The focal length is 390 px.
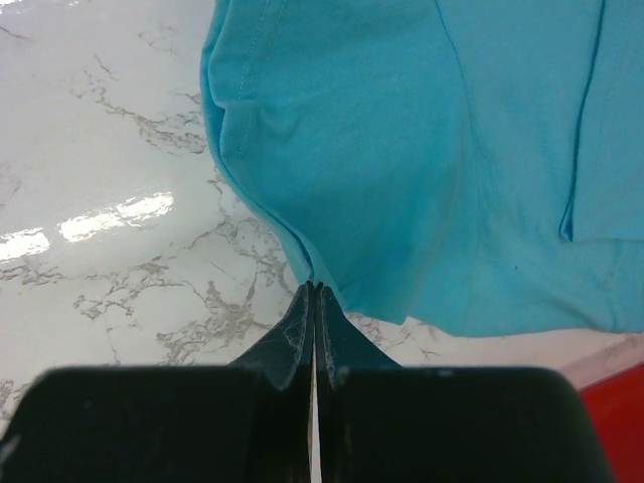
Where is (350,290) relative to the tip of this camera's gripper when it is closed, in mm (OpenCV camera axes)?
(17, 3, 47)

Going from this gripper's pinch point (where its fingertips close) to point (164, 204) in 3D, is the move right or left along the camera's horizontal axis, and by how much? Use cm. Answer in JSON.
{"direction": "left", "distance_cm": 6.4}

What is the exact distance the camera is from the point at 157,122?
0.513ft

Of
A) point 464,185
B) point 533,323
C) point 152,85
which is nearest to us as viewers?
point 152,85

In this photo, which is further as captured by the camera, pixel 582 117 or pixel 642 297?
pixel 642 297

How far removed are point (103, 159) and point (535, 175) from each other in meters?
0.206

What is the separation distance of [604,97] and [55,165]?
0.260m

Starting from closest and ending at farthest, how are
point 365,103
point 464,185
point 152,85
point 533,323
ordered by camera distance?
point 152,85 < point 365,103 < point 464,185 < point 533,323

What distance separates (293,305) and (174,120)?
9.2 cm

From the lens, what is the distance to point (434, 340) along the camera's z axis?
0.747ft

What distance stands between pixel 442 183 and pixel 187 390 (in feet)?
0.583

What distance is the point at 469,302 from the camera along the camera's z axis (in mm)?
220

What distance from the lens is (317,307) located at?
0.391 ft

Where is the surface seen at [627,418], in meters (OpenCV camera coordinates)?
(0.210, 0.120, 0.267)

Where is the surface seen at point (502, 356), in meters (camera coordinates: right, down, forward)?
(0.115, 0.072, 0.247)

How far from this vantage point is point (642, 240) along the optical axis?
0.237 meters

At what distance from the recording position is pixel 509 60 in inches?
7.30

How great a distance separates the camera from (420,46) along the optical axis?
0.564ft

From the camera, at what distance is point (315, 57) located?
162mm

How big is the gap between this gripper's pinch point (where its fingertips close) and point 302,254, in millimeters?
32

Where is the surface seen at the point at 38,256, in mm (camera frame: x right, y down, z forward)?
(-115, 6, 159)

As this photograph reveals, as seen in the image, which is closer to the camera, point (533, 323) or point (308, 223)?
point (308, 223)

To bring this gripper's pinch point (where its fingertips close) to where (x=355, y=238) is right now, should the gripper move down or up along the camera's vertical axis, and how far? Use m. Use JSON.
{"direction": "up", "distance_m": 0.022}

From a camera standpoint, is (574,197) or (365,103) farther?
(574,197)

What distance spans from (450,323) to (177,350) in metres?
0.146

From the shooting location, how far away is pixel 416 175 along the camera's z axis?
0.189 m

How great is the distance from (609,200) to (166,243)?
0.236 m
